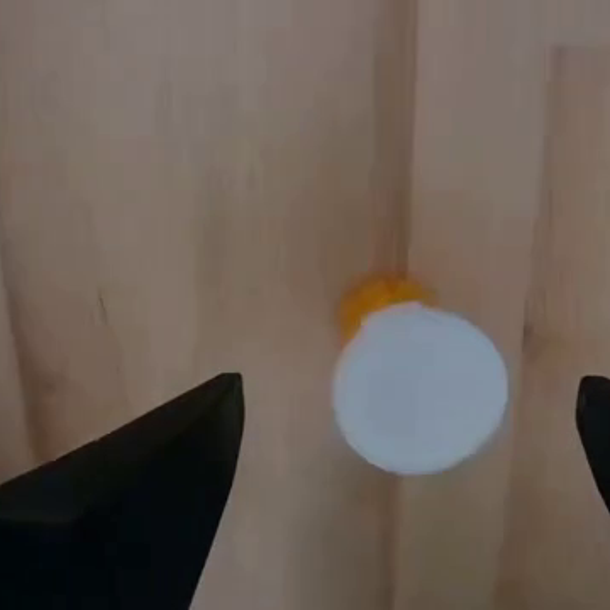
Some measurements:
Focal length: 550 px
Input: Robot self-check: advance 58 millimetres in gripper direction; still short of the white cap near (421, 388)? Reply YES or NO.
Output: NO
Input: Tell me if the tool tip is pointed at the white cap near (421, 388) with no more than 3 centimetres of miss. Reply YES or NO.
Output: YES
